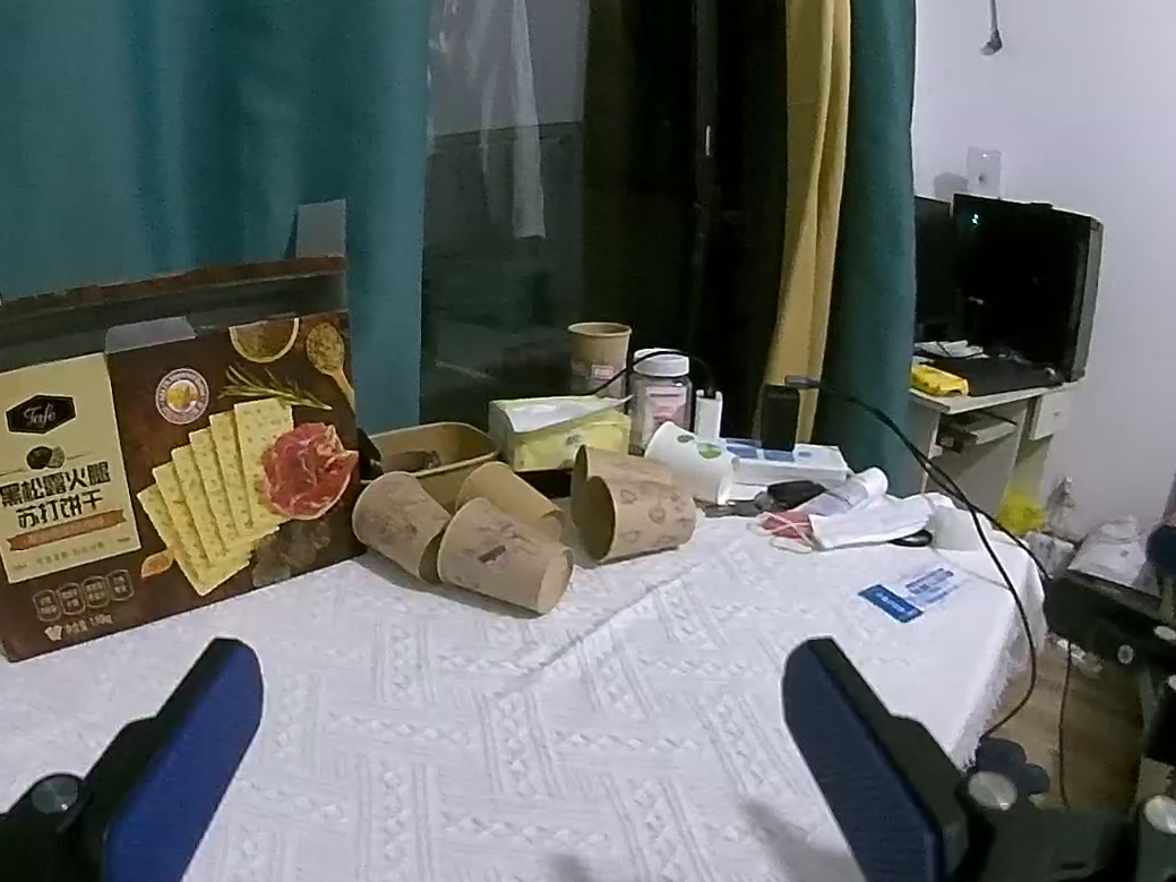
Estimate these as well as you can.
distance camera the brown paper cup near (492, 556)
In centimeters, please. About 50.2 centimeters.
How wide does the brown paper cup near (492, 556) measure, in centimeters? About 5.9 centimeters.
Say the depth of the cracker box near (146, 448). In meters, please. About 0.445 meters.
